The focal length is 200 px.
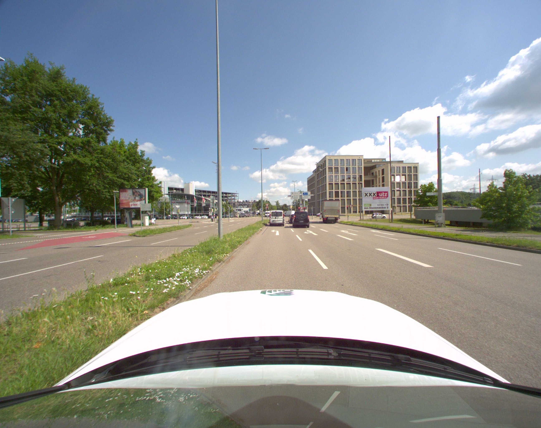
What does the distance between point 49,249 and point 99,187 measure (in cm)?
1848

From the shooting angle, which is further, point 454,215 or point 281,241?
point 454,215

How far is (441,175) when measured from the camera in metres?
17.9

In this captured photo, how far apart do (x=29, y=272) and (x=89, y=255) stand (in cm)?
272

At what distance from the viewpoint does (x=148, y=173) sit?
3902 cm

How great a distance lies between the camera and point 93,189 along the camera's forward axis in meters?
28.3

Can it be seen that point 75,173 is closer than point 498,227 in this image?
No

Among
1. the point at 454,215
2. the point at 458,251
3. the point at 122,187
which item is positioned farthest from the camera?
the point at 122,187

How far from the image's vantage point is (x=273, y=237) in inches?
519

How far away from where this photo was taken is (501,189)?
45.9 ft

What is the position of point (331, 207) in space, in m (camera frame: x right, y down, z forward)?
(9.15, -0.76, 32.18)

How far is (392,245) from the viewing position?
9.69m

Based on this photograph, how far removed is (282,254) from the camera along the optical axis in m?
7.42

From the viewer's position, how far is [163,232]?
19.1m

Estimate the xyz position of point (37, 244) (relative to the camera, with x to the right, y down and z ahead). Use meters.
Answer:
(-15.90, 2.07, 13.60)

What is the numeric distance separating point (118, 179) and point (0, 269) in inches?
1031

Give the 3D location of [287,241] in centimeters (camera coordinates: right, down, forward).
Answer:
(73, 157, 1134)

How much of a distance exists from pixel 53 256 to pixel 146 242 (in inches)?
168

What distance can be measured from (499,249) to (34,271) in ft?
54.6

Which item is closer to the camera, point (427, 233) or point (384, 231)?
point (427, 233)

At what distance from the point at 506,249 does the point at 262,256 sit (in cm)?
1018

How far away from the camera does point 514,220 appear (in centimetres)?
1317

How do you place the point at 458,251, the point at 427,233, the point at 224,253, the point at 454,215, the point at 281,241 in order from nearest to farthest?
the point at 224,253
the point at 458,251
the point at 281,241
the point at 427,233
the point at 454,215
